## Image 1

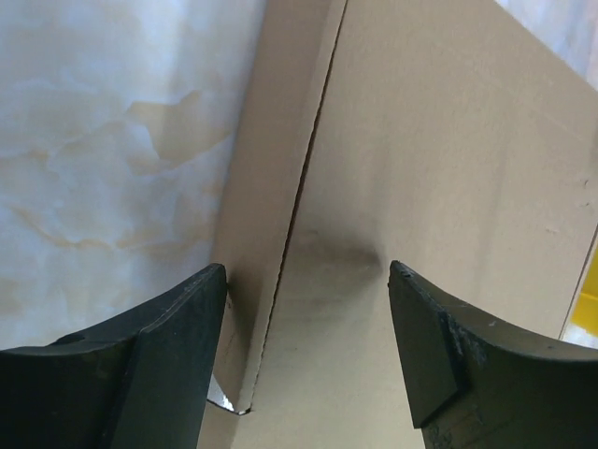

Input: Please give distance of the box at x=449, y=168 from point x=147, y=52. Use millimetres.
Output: 136
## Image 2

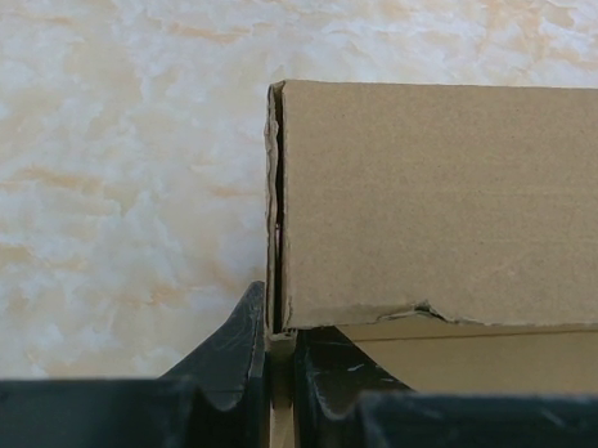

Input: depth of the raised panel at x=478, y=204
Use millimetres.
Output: 96
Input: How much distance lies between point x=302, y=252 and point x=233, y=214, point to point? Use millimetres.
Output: 211
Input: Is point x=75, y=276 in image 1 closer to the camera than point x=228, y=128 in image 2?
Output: Yep.
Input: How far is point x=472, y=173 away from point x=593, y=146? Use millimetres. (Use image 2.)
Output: 28
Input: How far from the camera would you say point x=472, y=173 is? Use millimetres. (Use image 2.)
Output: 100
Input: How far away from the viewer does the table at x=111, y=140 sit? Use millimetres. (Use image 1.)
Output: 146
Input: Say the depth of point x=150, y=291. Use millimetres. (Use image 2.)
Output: 270
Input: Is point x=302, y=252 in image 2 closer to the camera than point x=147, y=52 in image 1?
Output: Yep.
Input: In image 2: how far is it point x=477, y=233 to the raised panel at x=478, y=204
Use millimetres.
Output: 6
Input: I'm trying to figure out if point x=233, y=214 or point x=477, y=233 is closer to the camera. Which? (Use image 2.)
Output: point x=477, y=233
